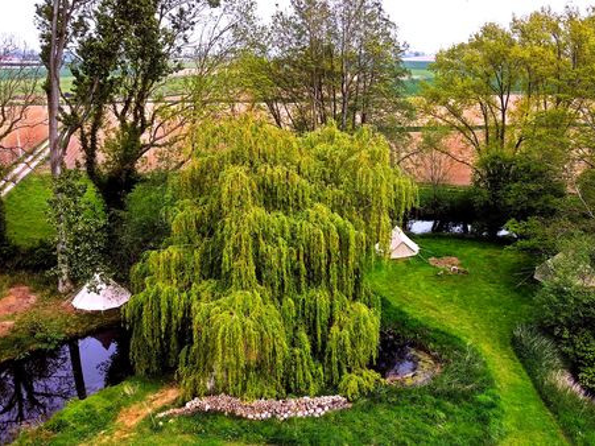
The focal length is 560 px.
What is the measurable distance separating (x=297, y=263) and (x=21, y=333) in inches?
364

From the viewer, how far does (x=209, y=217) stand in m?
12.8

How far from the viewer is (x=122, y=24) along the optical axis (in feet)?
60.3

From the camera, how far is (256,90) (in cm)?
2539

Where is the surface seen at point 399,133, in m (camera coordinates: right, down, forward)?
(4.89, -4.28, 26.80)

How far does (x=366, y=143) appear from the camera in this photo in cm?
1479

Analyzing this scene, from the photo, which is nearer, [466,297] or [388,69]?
[466,297]

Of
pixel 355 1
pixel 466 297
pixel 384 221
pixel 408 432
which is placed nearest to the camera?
pixel 408 432

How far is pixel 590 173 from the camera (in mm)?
19175

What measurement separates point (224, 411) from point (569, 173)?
1326 cm

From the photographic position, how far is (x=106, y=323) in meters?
18.1

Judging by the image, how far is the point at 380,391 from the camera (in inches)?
512

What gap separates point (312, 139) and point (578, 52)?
494 inches

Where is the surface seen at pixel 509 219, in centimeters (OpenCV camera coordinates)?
(882, -14, 2291)

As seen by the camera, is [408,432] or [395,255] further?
[395,255]

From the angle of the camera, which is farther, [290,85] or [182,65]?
[290,85]

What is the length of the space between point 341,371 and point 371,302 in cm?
202

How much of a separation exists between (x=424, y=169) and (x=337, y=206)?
19505 millimetres

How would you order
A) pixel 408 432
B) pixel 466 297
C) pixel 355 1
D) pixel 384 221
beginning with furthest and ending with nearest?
pixel 355 1 → pixel 466 297 → pixel 384 221 → pixel 408 432

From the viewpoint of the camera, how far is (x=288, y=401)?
40.6 feet

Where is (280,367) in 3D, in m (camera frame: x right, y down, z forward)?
(-0.36, 3.08, 12.00)

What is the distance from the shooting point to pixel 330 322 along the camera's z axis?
1296 cm

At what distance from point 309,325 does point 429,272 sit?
31.7 feet
